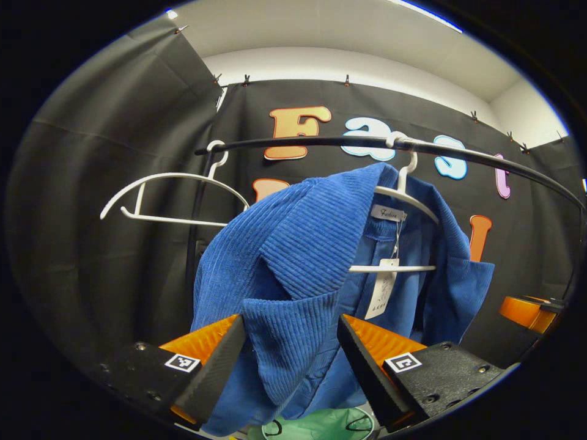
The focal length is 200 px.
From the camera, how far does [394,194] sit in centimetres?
19.9

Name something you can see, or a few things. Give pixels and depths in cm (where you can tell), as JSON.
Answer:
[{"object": "white paper tag", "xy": [381, 293], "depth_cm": 22.4}, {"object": "white plastic hanger", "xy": [402, 196]}, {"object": "black metal rail", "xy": [454, 153], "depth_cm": 16.9}, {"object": "blue corduroy jacket", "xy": [308, 269], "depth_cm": 13.5}, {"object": "pale green round laundry hamper", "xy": [326, 424]}]

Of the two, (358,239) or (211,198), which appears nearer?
(358,239)

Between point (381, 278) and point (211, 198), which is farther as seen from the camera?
point (211, 198)

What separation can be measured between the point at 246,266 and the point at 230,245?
23 mm

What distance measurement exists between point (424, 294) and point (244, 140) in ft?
2.85

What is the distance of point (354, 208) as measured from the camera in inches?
5.79

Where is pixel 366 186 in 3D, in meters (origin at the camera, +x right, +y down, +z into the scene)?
(0.063, -0.033, 0.157)

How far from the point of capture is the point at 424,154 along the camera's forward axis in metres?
0.62

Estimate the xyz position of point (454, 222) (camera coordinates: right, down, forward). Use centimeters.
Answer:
(21.9, 0.4, 20.1)

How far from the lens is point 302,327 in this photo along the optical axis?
0.12 m

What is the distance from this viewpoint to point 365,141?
8.65 inches

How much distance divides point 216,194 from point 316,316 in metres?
0.80

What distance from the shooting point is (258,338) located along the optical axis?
4.84 inches

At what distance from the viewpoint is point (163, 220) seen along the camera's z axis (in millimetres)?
273

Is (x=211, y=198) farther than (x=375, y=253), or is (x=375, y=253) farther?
(x=211, y=198)

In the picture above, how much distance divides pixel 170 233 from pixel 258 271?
2.422ft

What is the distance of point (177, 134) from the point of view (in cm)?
62.7
